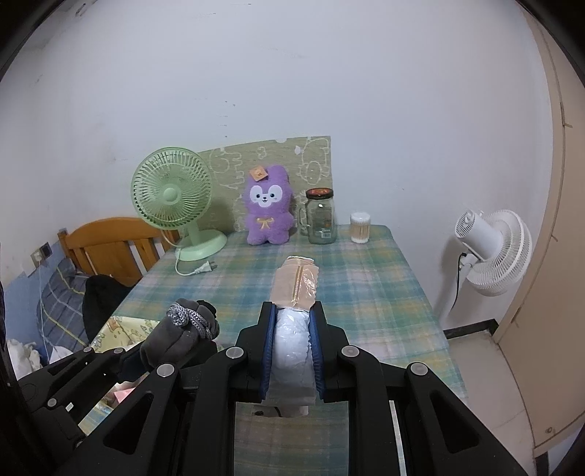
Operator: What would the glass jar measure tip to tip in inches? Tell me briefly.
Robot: About 5.9 inches.
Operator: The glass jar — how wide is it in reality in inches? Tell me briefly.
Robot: Maybe 2.9 inches.
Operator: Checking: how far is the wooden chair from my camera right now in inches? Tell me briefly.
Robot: Depth: 31.7 inches.
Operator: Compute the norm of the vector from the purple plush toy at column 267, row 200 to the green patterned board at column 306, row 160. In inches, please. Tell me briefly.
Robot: Approximately 6.5 inches.
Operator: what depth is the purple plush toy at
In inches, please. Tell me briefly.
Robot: Around 23.3 inches.
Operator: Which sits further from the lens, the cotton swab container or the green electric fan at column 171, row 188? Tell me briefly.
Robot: The cotton swab container lies farther out.
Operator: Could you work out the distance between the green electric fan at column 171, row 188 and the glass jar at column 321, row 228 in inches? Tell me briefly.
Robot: Somewhere around 15.3 inches.
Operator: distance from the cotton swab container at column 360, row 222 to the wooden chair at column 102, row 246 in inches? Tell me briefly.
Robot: My estimate is 44.0 inches.
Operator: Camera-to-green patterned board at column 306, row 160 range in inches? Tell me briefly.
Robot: Around 24.1 inches.
